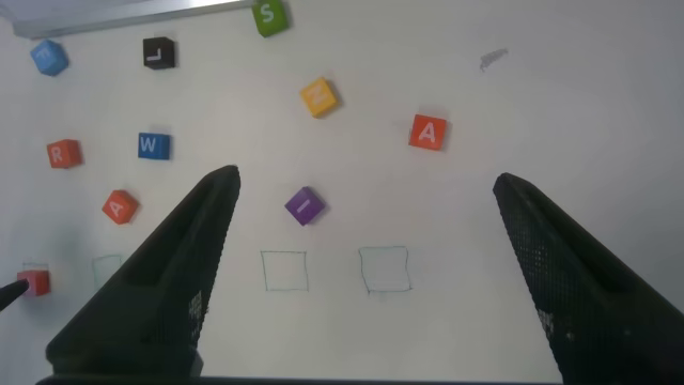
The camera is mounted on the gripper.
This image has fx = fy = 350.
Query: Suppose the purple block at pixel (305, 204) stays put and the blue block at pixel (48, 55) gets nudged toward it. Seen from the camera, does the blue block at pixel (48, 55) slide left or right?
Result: right
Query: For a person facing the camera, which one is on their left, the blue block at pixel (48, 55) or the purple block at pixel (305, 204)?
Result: the purple block
